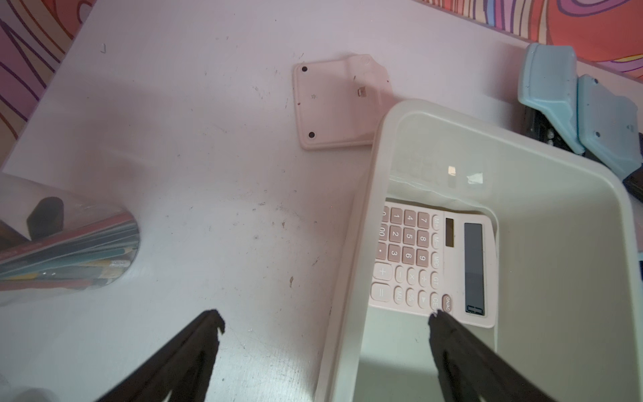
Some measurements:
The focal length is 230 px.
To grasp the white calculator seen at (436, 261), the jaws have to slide right.
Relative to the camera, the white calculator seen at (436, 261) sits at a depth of twenty-six centimetres.
